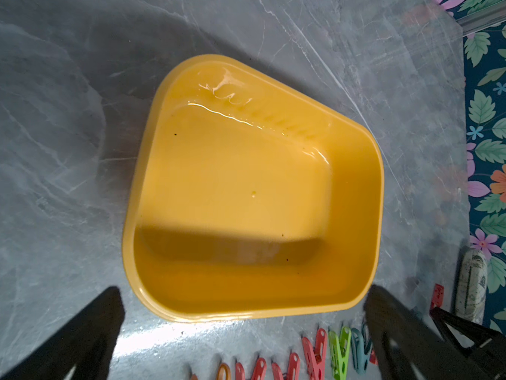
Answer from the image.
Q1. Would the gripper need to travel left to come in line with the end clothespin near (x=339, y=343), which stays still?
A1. Nope

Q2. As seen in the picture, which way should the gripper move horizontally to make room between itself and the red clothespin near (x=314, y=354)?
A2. Left

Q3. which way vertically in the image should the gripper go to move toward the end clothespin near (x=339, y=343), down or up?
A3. Down

